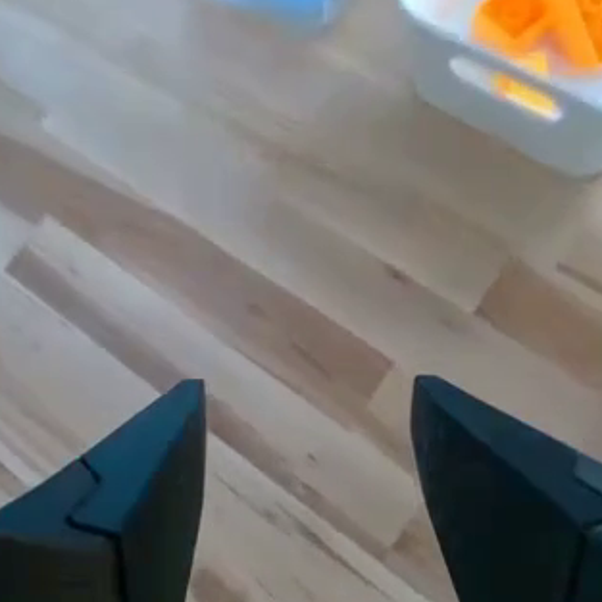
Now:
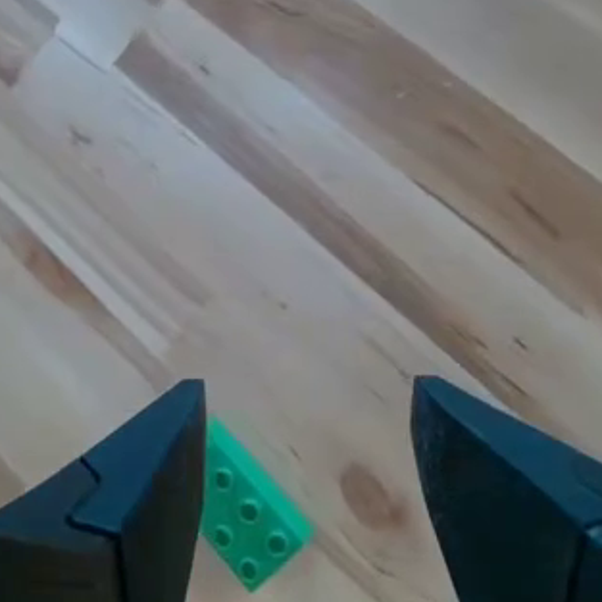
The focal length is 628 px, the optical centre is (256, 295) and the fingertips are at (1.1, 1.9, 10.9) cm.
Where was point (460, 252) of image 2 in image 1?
[267, 396]
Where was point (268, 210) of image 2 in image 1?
[126, 375]
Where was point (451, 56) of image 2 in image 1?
[248, 255]
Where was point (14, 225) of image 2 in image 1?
out of view
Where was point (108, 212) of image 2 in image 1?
[1, 384]
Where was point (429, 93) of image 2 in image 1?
[236, 282]
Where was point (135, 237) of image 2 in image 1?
[24, 403]
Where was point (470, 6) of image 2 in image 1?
[257, 221]
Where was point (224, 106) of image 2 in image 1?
[88, 298]
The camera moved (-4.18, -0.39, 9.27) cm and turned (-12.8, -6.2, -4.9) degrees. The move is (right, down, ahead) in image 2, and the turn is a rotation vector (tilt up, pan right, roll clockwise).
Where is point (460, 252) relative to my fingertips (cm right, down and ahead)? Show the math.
Same point in image 1: (267, 396)
Lens distortion: small
Without the rotation = (267, 396) rotated by (12.8, 6.2, 4.9) degrees = (332, 259)
Disparity in x = 332 - 460 = -128 px
Pixels from centre = 332 - 256 = 76 px
Depth = (focal length · move right - pixels from centre · move ahead) / disparity = (628 · (-4.18) - 76 · 9.27) / (-128) = (-2625.04 - 704.52) / (-128) = -3329.56 / (-128) = 26.0 cm
Right of the camera = (x - centre x) · depth / focal length = (460 - 256) · 26.0 / 628 = 8.4 cm
Down from the camera = (y - centre y) · depth / focal length = (252 - 295) · 26.0 / 628 = -1.8 cm
Offset = (right, down, depth) - fingertips = (8.4, -1.8, 26.0) - (1.1, 1.9, 10.9) = (7.3, -3.7, 15.1) cm
Would closing now pinch that exact spot? no
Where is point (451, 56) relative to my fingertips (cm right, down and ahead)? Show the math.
Same point in image 1: (248, 255)
Lens distortion: small
Without the rotation = (248, 255) rotated by (12.8, 6.2, 4.9) degrees = (327, 112)
Disparity in x = 327 - 451 = -124 px
Pixels from centre = 327 - 256 = 71 px
Depth = (focal length · move right - pixels from centre · move ahead) / disparity = (628 · (-4.18) - 71 · 9.27) / (-124) = (-2625.04 - 658.17) / (-124) = -3283.21 / (-124) = 26.5 cm
Right of the camera = (x - centre x) · depth / focal length = (451 - 256) · 26.5 / 628 = 8.2 cm
Down from the camera = (y - centre y) · depth / focal length = (56 - 295) · 26.5 / 628 = -10.1 cm
Offset = (right, down, depth) - fingertips = (8.2, -10.1, 26.5) - (1.1, 1.9, 10.9) = (7.1, -12.0, 15.6) cm
Would closing now pinch that exact spot? no
